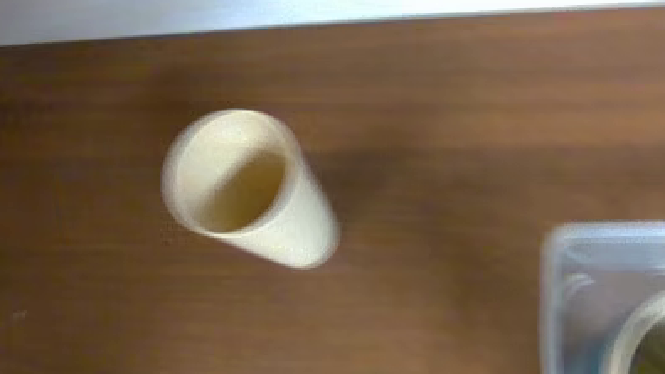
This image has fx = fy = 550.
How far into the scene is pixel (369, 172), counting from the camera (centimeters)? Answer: 52.8 centimeters.
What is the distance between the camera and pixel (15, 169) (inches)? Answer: 24.8 inches.
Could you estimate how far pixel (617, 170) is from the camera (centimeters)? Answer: 47.2 centimeters.
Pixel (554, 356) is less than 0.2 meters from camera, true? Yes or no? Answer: No.
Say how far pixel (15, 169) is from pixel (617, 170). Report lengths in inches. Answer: 24.5 inches.
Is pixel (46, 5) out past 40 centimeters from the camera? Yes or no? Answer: Yes.
